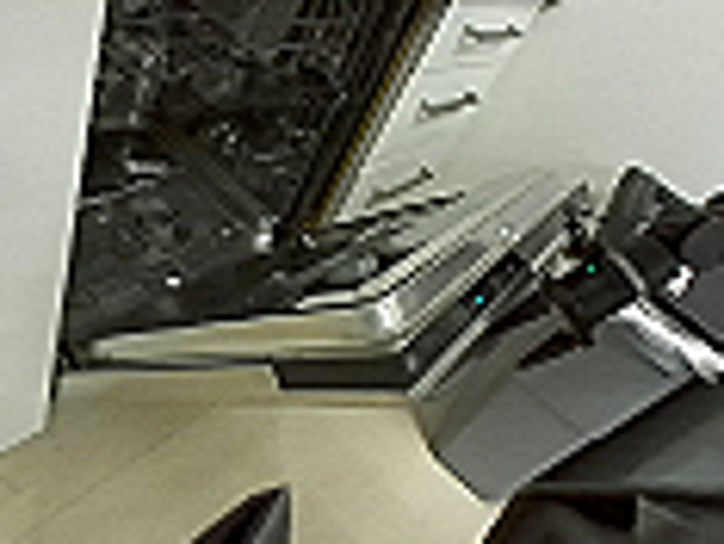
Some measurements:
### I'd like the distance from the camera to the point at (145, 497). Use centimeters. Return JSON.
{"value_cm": 99.7}

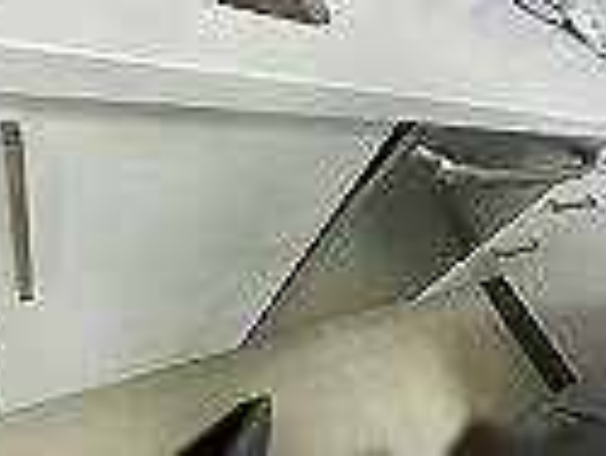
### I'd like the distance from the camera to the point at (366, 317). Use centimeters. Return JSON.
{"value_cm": 142.0}

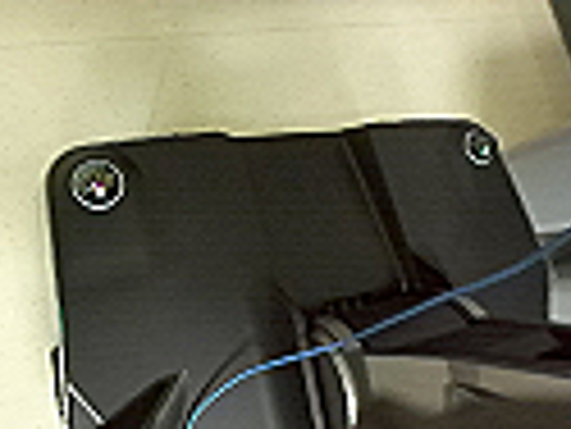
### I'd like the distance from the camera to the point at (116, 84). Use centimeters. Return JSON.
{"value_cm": 74.8}

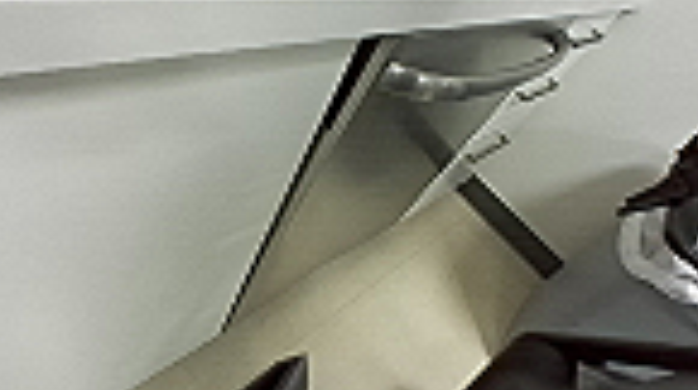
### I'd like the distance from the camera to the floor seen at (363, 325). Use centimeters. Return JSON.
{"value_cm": 117.7}

